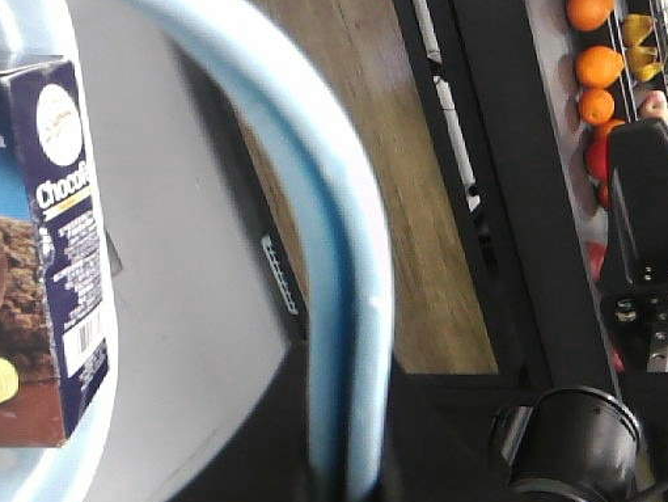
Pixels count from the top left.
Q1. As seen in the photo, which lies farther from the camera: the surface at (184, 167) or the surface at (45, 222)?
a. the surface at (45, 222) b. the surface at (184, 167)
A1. b. the surface at (184, 167)

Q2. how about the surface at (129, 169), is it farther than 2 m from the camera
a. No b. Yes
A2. a. No

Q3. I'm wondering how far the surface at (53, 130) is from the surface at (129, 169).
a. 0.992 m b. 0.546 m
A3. a. 0.992 m

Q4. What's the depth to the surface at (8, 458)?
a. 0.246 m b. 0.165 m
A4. a. 0.246 m

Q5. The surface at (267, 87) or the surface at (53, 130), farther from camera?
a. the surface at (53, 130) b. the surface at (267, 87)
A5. a. the surface at (53, 130)

